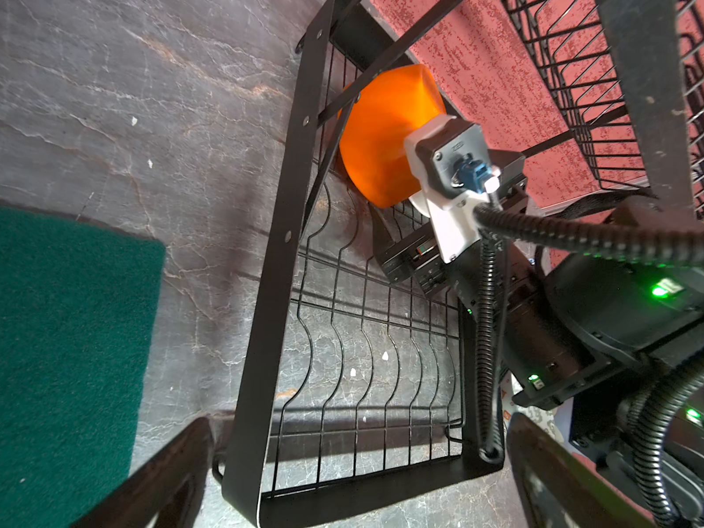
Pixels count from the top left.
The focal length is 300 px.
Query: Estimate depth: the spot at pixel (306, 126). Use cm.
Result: 23.4
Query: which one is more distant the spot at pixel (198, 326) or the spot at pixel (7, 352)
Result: spot at pixel (198, 326)
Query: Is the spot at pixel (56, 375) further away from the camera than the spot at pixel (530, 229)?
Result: yes
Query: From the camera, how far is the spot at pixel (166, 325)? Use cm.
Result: 20.1
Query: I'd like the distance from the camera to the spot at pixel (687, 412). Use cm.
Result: 16.1
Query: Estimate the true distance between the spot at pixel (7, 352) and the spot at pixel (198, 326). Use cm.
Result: 8.7
